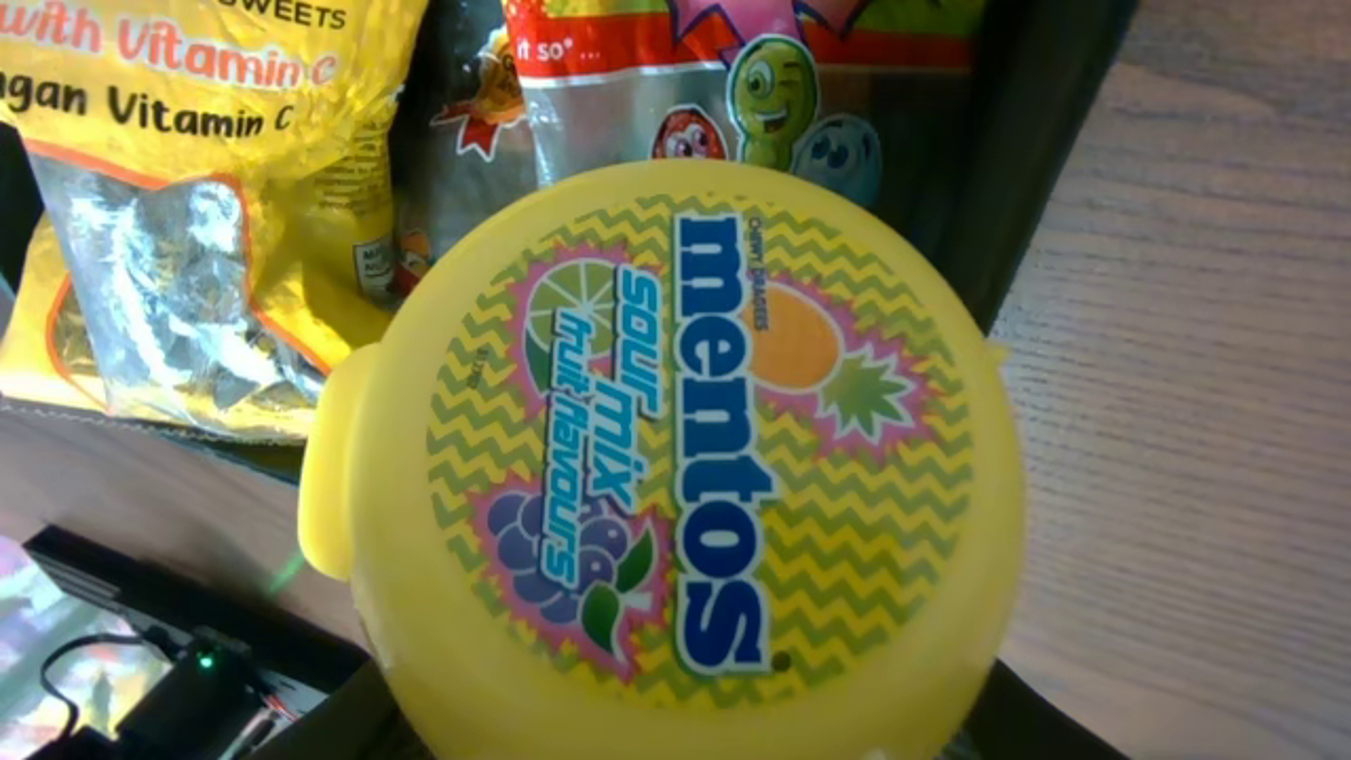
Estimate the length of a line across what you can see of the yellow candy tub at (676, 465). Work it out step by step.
Actual size ≈ 7.4 cm
Opposite edges: (307, 460), (1020, 460)
Apparent size = 1020 - 307 = 713 px
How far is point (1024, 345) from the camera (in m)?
0.158
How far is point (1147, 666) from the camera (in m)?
0.203
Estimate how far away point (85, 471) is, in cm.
42.5
